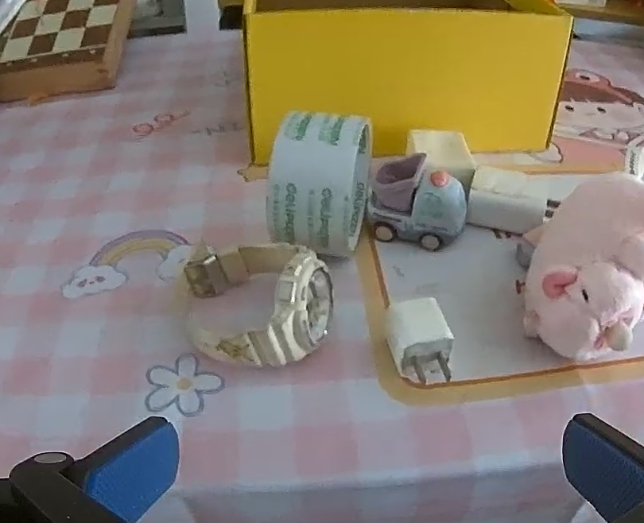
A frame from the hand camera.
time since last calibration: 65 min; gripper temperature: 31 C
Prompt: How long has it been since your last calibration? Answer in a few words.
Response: 65 minutes

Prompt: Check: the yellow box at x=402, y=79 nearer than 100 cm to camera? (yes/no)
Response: Yes.

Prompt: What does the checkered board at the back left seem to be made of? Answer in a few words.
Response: It looks like wood

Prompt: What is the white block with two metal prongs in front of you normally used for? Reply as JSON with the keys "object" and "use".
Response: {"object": "plug-in charger", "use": "charging devices from a wall outlet"}

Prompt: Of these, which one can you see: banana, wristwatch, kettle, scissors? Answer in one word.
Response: Wristwatch

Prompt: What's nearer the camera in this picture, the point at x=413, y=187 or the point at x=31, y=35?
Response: The point at x=413, y=187.

